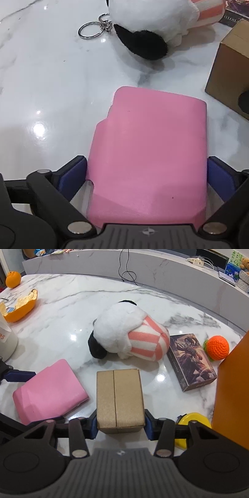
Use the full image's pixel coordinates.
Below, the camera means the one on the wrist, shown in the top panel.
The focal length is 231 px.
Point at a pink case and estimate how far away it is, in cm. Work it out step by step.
Pixel: (150, 155)
Edges: (88, 157), (207, 158)
Apparent size = sqrt((207 - 88)^2 + (158 - 157)^2) = 119 px
Real size: about 7.4 cm
Depth = focal length * real size / apparent size = 231 * 7.4 / 119 = 14.4 cm
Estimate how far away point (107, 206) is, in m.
0.12
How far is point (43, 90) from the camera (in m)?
0.19
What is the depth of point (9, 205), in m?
0.06
